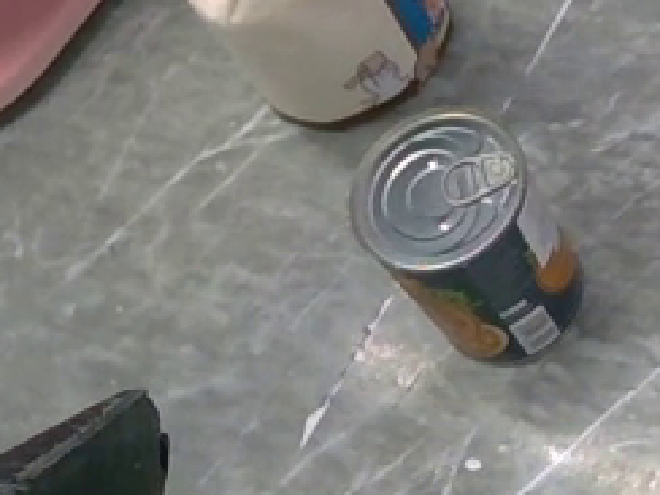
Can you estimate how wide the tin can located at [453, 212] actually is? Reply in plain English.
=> From the image, the width of the tin can located at [453, 212] is estimated at 2.6 inches.
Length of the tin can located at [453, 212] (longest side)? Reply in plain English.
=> The length of the tin can located at [453, 212] is about 4.8 inches.
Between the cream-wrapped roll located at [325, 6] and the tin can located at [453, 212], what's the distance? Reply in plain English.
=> The cream-wrapped roll located at [325, 6] and the tin can located at [453, 212] sit about 6.0 inches from each other.
